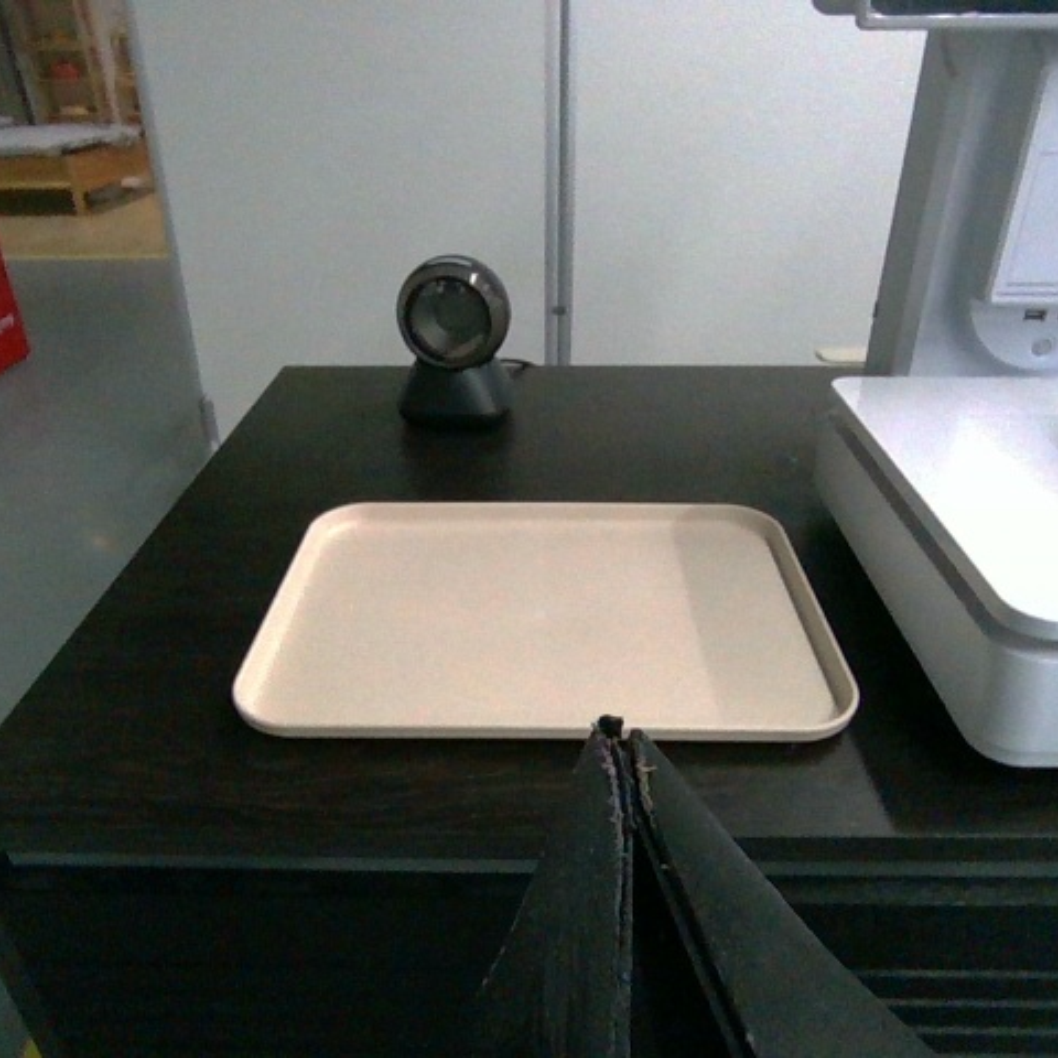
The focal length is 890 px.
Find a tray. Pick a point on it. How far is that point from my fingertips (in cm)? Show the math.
Where the fingertips would meet: at (615, 747), depth ~ 10.0 cm
Tray: at (419, 618), depth ~ 50.4 cm
Forward = object depth - fingertip depth = 50.4 - 10.0 = 40.4 cm
Right of the fingertips ~ -7.6 cm
Down from the fingertips ~ 1.8 cm
Total distance = sqrt(forward**2 + right**2 + down**2) = sqrt(40.4**2 + (-7.6)**2 + 1.8**2) = 41.1 cm
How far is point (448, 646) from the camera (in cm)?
48.1
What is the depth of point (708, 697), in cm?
43.7
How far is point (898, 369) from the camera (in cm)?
67.7
